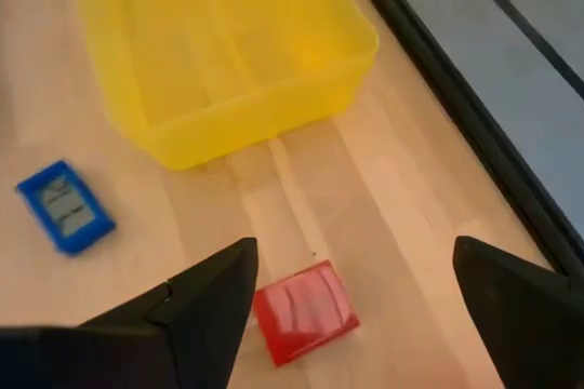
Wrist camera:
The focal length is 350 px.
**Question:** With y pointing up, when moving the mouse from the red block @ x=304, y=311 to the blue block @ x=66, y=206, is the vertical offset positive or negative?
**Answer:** Positive

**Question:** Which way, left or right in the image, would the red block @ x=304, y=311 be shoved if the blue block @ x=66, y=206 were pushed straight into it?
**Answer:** Right

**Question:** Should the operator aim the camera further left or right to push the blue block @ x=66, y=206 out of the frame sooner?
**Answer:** Right

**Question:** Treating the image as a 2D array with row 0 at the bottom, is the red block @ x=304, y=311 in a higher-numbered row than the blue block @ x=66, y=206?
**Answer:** No

